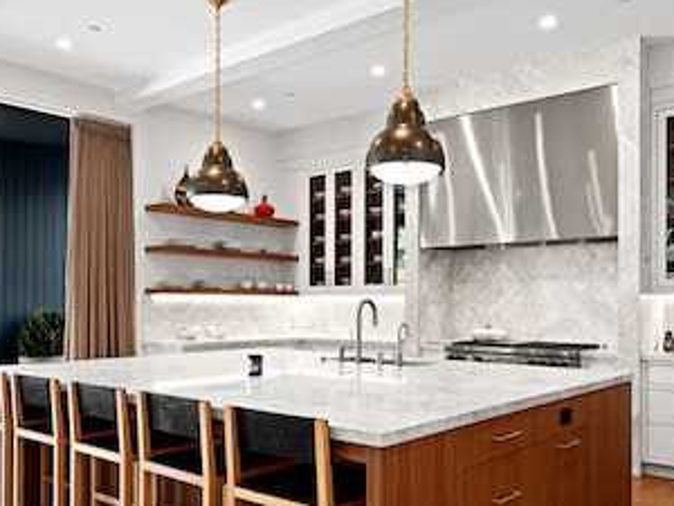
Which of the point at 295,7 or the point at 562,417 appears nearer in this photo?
the point at 562,417

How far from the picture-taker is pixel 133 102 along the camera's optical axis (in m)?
6.32

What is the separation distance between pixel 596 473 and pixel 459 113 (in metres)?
3.62

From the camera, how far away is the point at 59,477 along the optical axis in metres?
2.98

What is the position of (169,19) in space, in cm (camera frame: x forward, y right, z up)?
(486, -111, 153)

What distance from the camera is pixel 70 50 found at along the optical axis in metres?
5.40

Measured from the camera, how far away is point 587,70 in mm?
5325

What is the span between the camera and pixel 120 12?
15.5 feet

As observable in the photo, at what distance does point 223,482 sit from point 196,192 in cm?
191

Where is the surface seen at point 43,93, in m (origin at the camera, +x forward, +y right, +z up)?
(5.83, -2.36, 1.26)

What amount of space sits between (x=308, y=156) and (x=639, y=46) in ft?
11.2

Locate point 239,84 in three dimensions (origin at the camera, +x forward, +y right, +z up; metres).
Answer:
(6.10, -0.82, 1.39)

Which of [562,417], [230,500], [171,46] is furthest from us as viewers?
[171,46]

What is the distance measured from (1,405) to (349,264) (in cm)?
417

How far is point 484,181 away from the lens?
5.84 metres

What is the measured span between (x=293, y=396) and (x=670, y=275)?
3.54 metres

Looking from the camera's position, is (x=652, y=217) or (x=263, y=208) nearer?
(x=652, y=217)

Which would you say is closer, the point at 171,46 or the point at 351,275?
the point at 171,46

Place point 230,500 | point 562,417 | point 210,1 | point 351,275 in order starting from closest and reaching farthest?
point 230,500
point 562,417
point 210,1
point 351,275

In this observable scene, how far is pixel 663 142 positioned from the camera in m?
5.18

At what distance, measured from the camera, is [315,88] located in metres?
6.30

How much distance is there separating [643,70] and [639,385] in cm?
219

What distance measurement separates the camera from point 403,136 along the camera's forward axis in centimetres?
320
